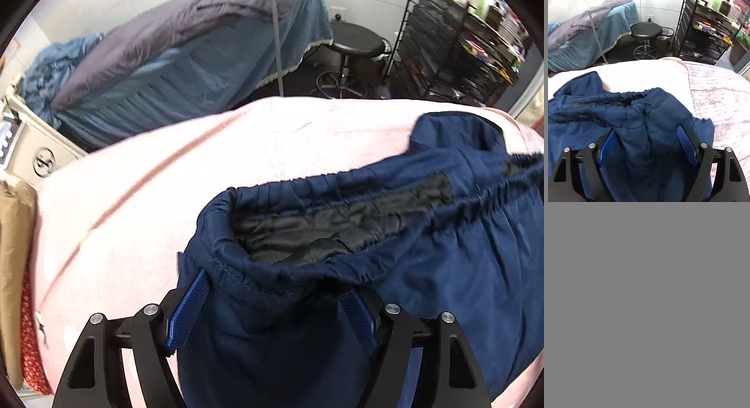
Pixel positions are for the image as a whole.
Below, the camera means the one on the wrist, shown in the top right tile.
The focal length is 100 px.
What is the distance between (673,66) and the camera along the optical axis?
21.3 cm

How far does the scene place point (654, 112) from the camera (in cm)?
11.6

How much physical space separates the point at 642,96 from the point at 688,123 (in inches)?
2.86

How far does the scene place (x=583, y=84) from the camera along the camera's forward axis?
0.18m

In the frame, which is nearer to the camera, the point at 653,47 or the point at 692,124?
the point at 692,124

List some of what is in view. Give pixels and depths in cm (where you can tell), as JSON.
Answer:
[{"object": "speckled white-and-red cloth", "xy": [725, 101], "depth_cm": 15.5}, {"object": "black wire rack", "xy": [702, 34]}, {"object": "black stool", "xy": [646, 31], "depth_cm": 68.1}, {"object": "pink cover", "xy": [640, 74], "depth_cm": 21.5}, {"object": "garment", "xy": [570, 132], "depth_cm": 11.5}]

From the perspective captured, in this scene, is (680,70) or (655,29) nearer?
(680,70)

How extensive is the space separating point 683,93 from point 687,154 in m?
0.13

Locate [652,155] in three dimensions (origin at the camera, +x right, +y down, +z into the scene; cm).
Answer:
(0.4, 6.8, 10.6)

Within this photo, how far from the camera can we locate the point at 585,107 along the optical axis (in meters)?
0.12

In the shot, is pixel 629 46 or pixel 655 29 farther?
pixel 629 46

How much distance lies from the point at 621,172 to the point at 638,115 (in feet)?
0.28

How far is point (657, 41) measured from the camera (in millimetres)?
928

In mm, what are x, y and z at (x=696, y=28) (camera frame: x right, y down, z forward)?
(269, -404, 364)

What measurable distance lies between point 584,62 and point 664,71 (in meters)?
0.94

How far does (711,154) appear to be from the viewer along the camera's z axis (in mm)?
56

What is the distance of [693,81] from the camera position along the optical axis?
7.67 inches

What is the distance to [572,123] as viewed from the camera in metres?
0.12
